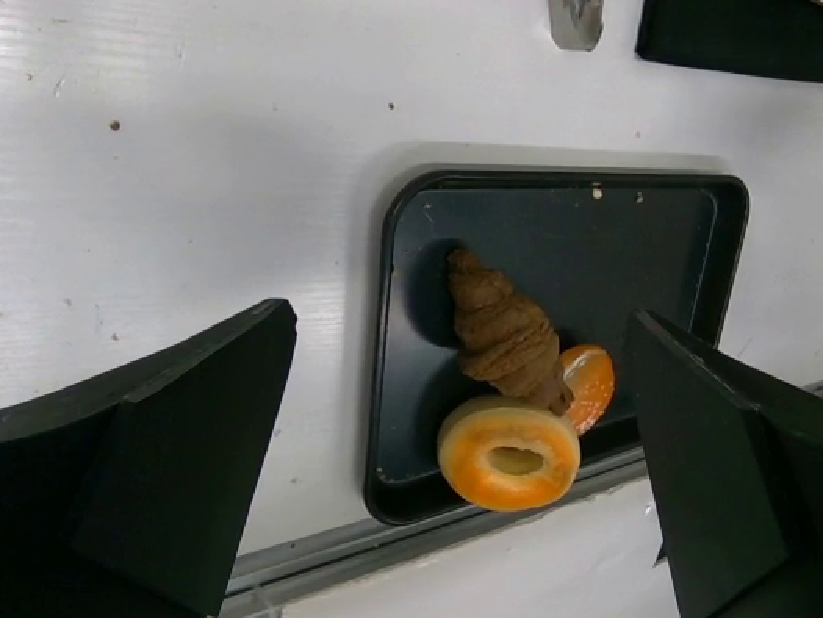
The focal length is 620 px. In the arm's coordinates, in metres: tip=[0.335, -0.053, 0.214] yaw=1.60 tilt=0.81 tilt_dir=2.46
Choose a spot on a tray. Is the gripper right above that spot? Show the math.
Tray: pixel (600, 246)
Spot straight below the gripper: (246, 182)
Gap right in the image: about 0.252 m
Gap up in the image: about -0.077 m
Image right, in the arm's axes = (cos(yaw), sin(yaw)) = (cos(1.60), sin(1.60)) = (-0.029, 1.000)
Image up, in the arm's axes = (-sin(yaw), cos(yaw)) = (-1.000, -0.029)
Move = gap right * image right + gap up * image up = 0.252 * (-0.029, 1.000) + (-0.077) * (-1.000, -0.029) = (0.070, 0.254) m
Goal = tip + move = (0.335, -0.053) + (0.070, 0.254) = (0.405, 0.201) m
Distance to move = sqrt(0.070^2 + 0.254^2) = 0.263 m
Lined up (within 0.02 m)? 0.263 >= 0.02, so no
